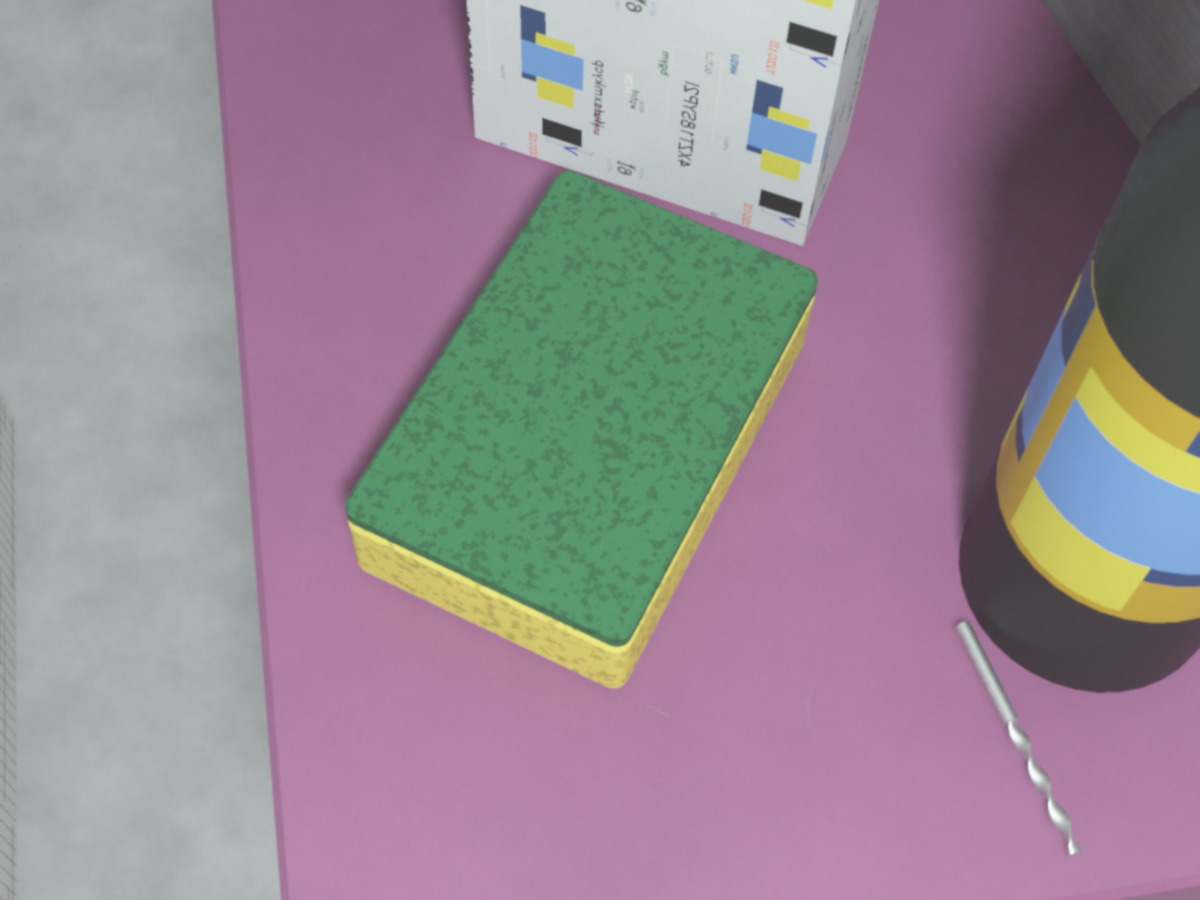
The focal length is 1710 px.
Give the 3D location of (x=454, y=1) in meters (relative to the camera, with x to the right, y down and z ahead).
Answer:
(-0.041, -0.127, 0.485)

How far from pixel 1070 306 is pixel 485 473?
131 millimetres

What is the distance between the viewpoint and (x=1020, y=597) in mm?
371

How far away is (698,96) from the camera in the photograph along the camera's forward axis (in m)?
0.413

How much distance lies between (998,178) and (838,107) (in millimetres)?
69

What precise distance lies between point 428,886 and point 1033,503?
149 millimetres

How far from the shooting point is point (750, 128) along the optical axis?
0.415m

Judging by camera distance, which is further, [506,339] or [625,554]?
[506,339]

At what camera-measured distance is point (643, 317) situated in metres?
0.398

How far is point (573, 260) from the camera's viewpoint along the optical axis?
0.405 meters

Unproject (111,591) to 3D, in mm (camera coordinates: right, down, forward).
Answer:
(-318, 92, 1117)

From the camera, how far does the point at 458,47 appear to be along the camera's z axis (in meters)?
0.477

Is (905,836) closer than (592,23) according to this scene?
Yes

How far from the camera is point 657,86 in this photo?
41.5 centimetres

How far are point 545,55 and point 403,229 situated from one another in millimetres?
60

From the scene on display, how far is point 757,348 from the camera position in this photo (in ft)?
1.294

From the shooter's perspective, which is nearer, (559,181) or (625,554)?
(625,554)
